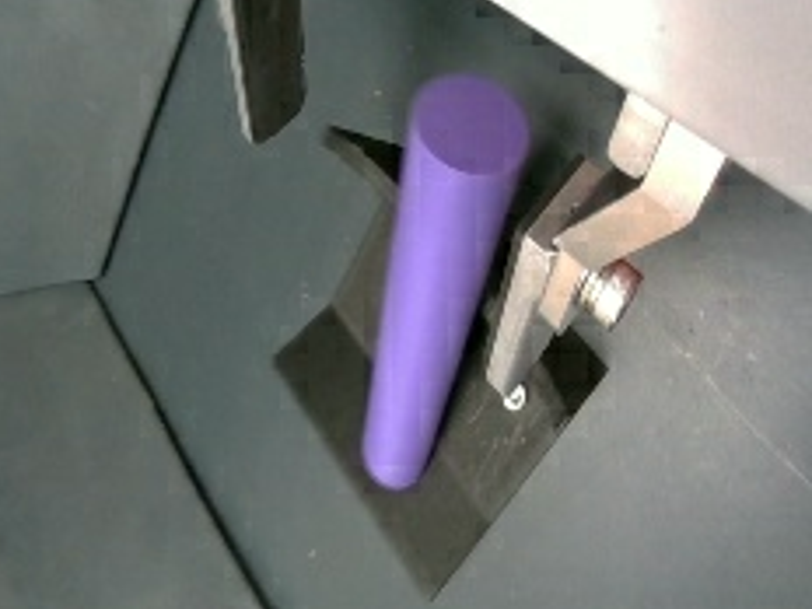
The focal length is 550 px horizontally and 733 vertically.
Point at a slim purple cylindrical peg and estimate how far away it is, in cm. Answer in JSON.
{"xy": [467, 141], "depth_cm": 14.5}
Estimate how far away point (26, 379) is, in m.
0.404
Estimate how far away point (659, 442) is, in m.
0.224
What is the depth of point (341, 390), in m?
0.283
